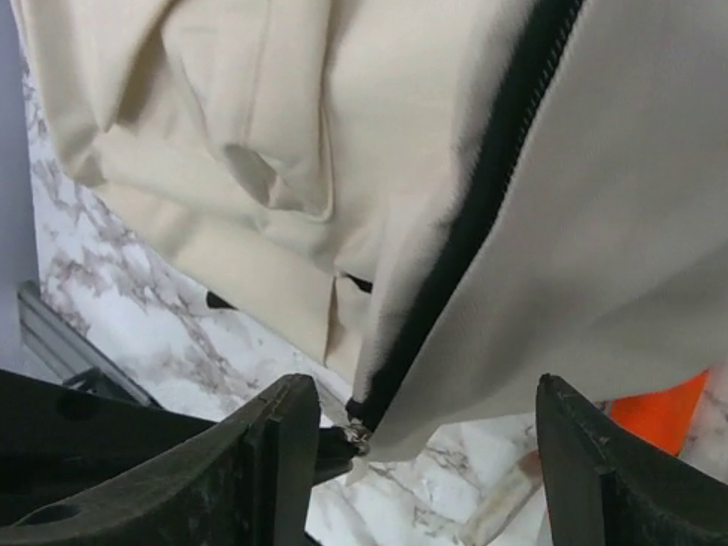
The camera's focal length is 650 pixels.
Question: Turning the picture 90 degrees clockwise into portrait, which half would hold the pale stick at x=501, y=503, the bottom or top?
Answer: Bottom

Question: If you pull the bag at x=648, y=212 toward the centre of the photo, on which side of it are you, right or left?
Answer: Left

Question: When painting this scene from back to front, would the zipper track at x=469, y=227 be painted before the pale stick at x=501, y=503?
Answer: No

Question: If someone accidentally deleted half the image and the part of the bag at x=648, y=212 survived, which half went, right or left?
Answer: Left

